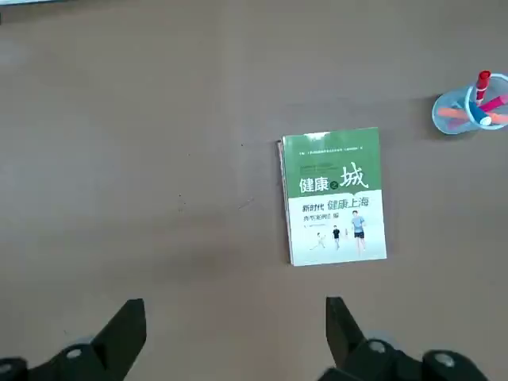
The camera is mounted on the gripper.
**Are my finger tips less than 20 centimetres off from the green-and-white book?**
No.

